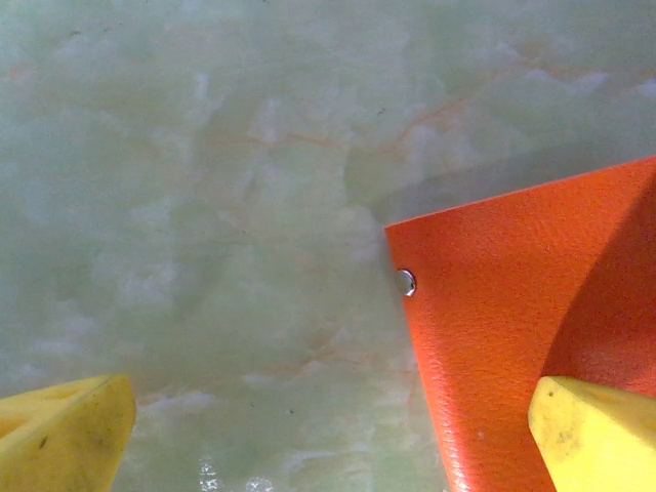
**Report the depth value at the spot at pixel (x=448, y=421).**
3.6 inches

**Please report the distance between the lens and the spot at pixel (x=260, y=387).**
4.0 inches

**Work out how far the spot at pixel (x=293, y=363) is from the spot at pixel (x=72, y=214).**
2.7 inches

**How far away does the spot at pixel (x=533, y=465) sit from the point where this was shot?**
3.6 inches

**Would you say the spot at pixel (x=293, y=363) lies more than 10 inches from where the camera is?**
no

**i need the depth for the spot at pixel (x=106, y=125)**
4.1 inches

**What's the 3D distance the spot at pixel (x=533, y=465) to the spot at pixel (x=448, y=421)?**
0.8 inches

